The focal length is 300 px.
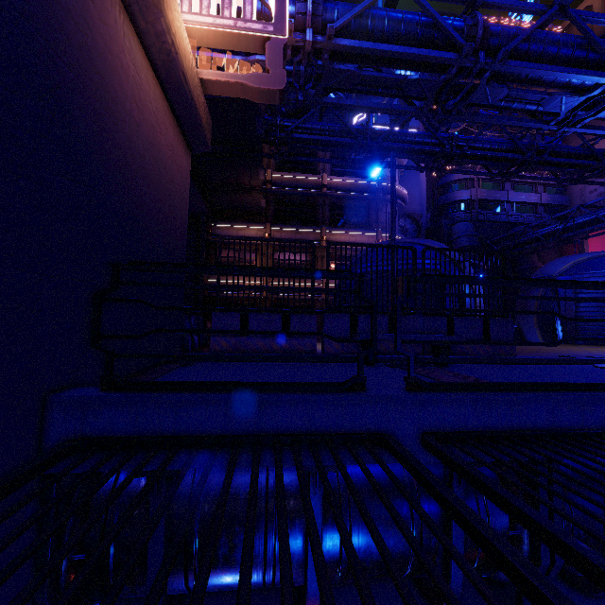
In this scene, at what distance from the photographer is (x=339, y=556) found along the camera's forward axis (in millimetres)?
3188

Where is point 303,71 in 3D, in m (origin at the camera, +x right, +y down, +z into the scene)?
(0.05, -7.57, 9.91)

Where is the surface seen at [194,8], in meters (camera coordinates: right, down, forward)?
(-2.39, -6.50, 6.68)

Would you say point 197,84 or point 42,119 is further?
point 197,84

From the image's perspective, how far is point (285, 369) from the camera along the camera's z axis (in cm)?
557

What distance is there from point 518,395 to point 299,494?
101 inches

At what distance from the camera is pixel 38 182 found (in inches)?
99.8

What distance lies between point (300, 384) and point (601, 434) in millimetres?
3221

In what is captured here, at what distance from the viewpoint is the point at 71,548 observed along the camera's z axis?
1.44m

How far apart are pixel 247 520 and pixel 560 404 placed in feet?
11.3

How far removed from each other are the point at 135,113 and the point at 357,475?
18.3 ft

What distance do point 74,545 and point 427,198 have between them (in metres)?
51.0

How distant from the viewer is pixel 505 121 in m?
11.2

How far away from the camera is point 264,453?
9.38 ft

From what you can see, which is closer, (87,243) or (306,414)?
(306,414)

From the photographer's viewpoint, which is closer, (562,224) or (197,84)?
(197,84)

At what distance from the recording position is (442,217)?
43.4 m

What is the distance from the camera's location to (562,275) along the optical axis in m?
16.8

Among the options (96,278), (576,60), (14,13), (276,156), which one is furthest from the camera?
(276,156)

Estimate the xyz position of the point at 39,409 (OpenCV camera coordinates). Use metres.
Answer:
(-2.28, 0.93, 2.62)

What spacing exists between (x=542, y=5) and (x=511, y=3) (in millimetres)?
1001

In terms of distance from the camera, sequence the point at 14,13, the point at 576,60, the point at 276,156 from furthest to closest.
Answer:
1. the point at 276,156
2. the point at 576,60
3. the point at 14,13

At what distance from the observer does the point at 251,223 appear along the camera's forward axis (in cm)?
2588
